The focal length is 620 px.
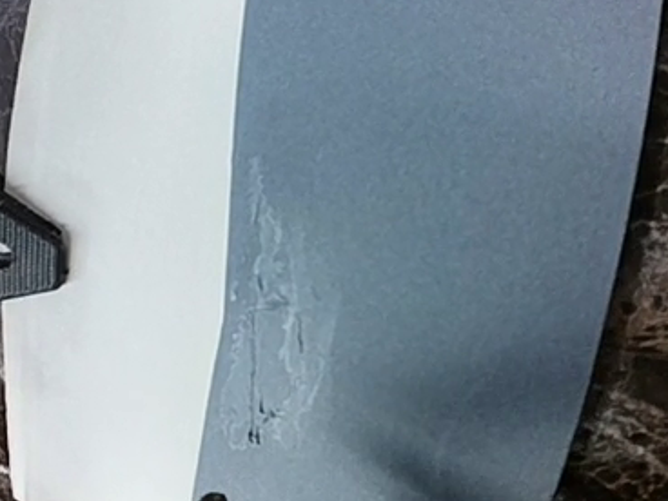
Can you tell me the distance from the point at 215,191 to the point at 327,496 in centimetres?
7.1

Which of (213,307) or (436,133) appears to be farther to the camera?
(213,307)

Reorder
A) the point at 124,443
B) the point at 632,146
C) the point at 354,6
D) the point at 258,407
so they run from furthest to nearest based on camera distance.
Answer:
the point at 124,443 > the point at 258,407 > the point at 354,6 > the point at 632,146

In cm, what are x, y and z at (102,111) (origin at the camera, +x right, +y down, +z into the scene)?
(-6.0, -3.5, 15.1)

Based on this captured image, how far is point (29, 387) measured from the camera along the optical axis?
0.576 feet

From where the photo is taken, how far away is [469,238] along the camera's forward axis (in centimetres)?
10.1

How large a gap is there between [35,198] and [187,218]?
0.05 metres

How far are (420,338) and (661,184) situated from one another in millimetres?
48

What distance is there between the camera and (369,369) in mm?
115

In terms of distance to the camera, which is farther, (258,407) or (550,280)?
(258,407)

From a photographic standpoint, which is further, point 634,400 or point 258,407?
point 258,407

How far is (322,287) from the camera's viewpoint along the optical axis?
121mm

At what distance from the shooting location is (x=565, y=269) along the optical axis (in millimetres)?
91

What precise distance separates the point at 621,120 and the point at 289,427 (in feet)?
0.29

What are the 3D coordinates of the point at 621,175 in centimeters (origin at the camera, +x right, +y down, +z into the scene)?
(4.3, -1.1, 8.5)

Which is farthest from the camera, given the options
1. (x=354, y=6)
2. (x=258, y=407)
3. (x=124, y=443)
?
(x=124, y=443)

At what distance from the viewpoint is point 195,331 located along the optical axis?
0.15 meters

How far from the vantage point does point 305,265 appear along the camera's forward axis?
123mm

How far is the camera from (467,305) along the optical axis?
0.333 ft

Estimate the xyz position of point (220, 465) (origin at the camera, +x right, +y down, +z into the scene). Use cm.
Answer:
(-2.8, 5.2, 14.5)

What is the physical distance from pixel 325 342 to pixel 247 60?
0.06 metres

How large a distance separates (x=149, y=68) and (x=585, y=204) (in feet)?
0.36

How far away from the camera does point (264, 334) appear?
0.13m
